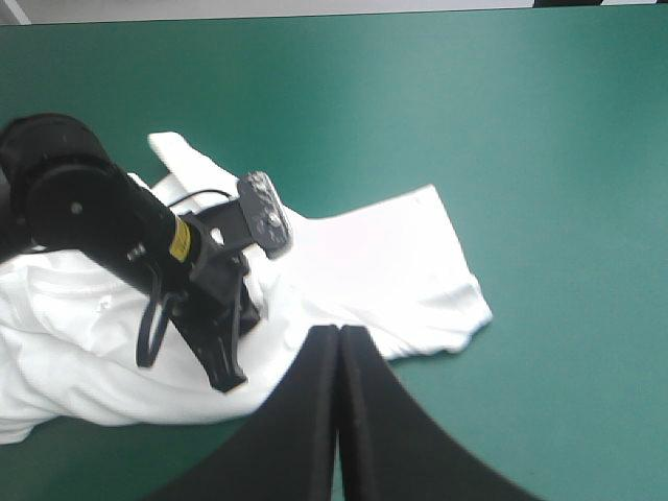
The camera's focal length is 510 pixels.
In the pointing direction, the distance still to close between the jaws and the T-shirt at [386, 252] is 36.7 cm.
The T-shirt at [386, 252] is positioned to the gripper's right.
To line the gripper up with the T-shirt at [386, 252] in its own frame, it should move 5.1 cm right and 13.2 cm down.
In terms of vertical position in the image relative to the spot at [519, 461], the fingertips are further up.
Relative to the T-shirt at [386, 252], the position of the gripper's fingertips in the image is lower.
